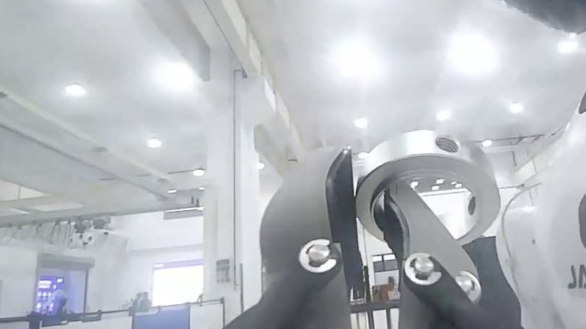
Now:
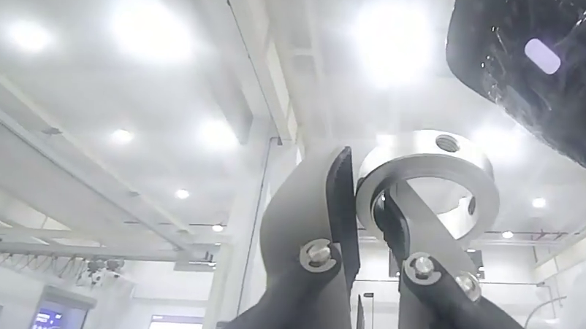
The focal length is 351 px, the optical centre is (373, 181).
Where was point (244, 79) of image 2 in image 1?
[192, 8]
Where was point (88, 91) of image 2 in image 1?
[24, 46]
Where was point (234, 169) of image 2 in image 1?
[202, 108]
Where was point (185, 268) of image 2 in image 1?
[174, 215]
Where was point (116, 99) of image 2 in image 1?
[57, 50]
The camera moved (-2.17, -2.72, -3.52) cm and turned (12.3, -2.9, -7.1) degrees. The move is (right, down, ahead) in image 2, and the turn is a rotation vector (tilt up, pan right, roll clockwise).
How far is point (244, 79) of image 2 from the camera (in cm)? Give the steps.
In image 1: (192, 8)
Lens distortion: too large to triangulate
Depth ≈ 473.0 cm
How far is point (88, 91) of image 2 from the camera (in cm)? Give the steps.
In image 1: (24, 46)
Lens distortion: too large to triangulate
Depth ≈ 416.2 cm
